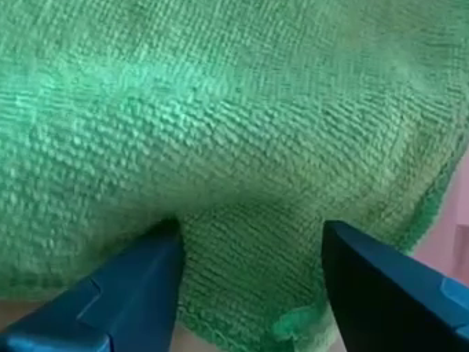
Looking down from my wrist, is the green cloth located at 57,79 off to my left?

Yes

